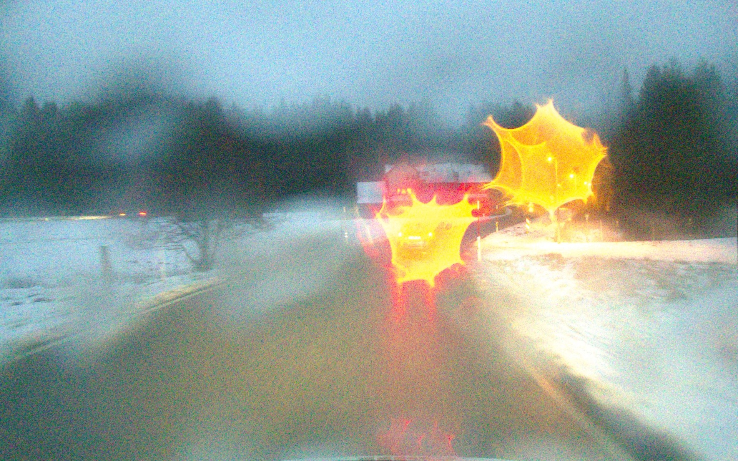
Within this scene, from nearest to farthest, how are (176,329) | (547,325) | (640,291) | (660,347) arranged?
(660,347), (176,329), (547,325), (640,291)

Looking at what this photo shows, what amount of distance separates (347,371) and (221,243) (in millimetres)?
32367

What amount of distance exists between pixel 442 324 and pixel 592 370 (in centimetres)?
334

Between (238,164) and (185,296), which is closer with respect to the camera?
(185,296)

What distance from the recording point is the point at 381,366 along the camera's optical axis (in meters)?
6.92

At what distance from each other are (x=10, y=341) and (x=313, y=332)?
3961mm

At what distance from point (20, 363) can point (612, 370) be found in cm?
666

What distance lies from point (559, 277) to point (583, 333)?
25.4ft

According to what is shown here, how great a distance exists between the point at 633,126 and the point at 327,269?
7012 cm

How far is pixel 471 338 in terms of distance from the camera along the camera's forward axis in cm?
870

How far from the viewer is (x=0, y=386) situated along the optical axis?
589 centimetres

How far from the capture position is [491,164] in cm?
2394

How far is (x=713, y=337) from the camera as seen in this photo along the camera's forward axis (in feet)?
26.8

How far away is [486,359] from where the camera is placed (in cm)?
736

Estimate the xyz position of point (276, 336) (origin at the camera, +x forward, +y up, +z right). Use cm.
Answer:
(860, -145, -136)

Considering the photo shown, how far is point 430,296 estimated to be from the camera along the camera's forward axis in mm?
13521

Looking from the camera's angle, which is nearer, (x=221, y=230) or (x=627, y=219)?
(x=221, y=230)

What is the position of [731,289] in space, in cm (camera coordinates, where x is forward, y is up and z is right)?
(1220, -118, 701)

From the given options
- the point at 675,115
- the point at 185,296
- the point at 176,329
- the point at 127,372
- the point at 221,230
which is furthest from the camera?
the point at 675,115

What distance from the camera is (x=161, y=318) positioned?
33.0 feet

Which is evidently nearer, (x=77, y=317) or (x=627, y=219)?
(x=77, y=317)

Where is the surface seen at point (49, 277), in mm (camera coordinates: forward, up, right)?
(40597, -3154, -21337)

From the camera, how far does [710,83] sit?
68.7m
